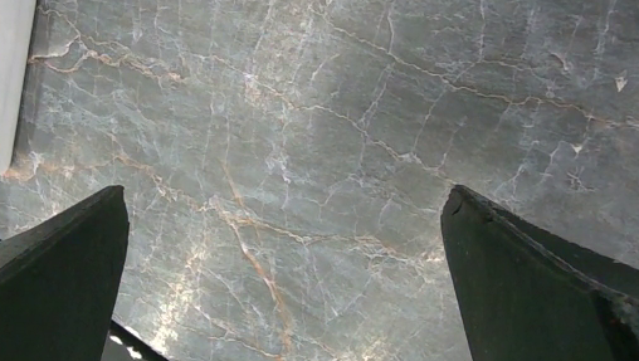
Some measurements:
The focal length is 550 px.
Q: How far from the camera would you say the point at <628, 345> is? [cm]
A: 7.2 cm
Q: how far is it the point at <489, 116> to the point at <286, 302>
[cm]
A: 11.9 cm
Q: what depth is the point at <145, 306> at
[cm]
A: 27.4 cm
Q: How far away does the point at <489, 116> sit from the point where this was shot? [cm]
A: 18.7 cm
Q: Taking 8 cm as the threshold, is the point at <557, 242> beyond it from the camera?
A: yep
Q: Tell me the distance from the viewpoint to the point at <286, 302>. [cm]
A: 24.4 cm
